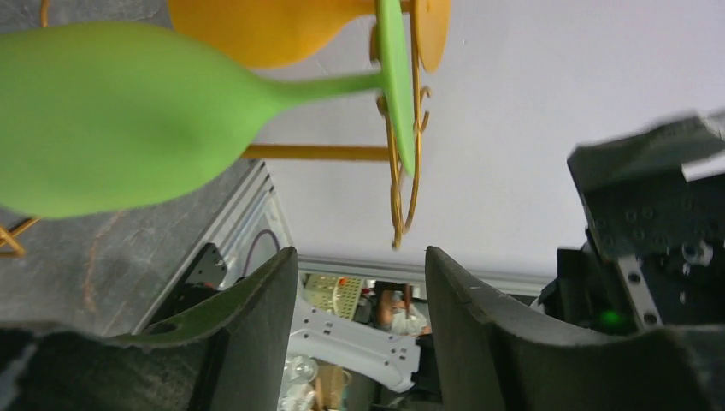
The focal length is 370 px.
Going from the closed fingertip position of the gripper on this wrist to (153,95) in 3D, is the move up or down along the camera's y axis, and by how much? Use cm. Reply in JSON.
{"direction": "up", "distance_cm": 6.1}

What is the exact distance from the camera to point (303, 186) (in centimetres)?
73.6

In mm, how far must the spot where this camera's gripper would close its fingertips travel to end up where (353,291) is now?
931

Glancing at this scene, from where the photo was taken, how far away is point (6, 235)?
0.863 feet

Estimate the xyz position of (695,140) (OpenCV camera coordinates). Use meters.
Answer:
(0.121, -0.024, 0.136)

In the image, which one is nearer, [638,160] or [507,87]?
[638,160]

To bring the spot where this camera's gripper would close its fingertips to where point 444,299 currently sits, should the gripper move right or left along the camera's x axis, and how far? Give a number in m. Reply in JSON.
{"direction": "right", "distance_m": 0.025}

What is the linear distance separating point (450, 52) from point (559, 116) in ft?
0.61

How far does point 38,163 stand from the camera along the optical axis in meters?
0.15

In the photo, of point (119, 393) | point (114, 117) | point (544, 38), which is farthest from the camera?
point (544, 38)

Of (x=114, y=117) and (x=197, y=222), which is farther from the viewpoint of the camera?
(x=197, y=222)

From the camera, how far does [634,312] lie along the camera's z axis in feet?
0.60

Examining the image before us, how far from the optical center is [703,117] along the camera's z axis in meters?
0.13

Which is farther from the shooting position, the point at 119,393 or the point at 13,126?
the point at 13,126

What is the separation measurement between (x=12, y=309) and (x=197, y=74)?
324 millimetres

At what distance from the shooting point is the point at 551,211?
2.159 ft

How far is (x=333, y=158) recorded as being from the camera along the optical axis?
24.5cm

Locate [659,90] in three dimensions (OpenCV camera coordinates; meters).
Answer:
(0.391, -0.156, 0.490)

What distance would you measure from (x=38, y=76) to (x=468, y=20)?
1.558 ft

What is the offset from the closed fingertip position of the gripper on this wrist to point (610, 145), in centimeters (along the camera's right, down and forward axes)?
(11.1, -4.6, 1.6)

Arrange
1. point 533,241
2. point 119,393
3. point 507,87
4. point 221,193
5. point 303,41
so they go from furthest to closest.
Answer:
point 533,241, point 221,193, point 507,87, point 303,41, point 119,393

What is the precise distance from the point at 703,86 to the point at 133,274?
2.467 ft

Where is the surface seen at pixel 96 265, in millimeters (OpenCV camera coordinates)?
(-287, 61, 385)

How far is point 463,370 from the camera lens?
92 millimetres

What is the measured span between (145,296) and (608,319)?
1.605 ft

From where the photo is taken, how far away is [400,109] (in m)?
0.14

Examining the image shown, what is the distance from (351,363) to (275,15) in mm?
395
